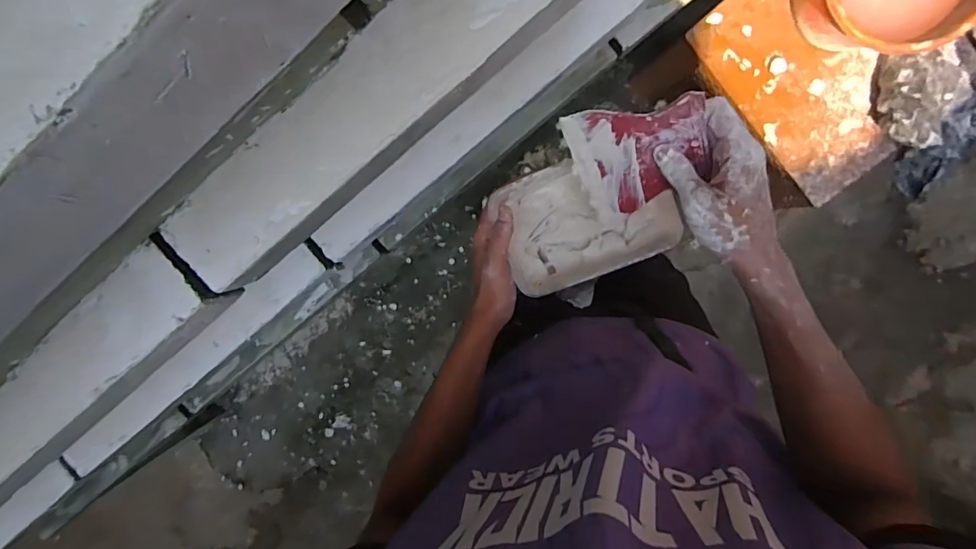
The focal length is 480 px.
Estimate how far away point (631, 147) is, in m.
0.409
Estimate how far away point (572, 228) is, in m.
0.447
